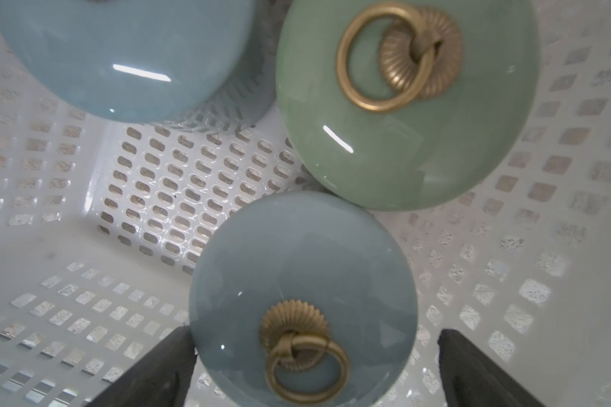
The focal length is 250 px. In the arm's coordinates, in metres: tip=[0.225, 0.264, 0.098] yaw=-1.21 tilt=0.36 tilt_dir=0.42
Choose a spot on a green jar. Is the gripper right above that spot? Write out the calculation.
Green jar: pixel (407, 80)
Spot straight below the gripper: (317, 336)
Offset right in the image ≈ 0.024 m
Offset up in the image ≈ 0.081 m
Image right, in the arm's axes = (cos(yaw), sin(yaw)) = (cos(-1.21), sin(-1.21)) = (0.353, -0.936)
Image up, in the arm's axes = (-sin(yaw), cos(yaw)) = (0.936, 0.353)
Move = offset right * image right + offset up * image up = 0.024 * (0.353, -0.936) + 0.081 * (0.936, 0.353) = (0.084, 0.006) m
Goal = tip + move = (0.225, 0.264) + (0.084, 0.006) = (0.309, 0.270) m
Distance to move = sqrt(0.084^2 + 0.006^2) = 0.084 m
Lined up (within 0.02 m)? 0.084 >= 0.02, so no
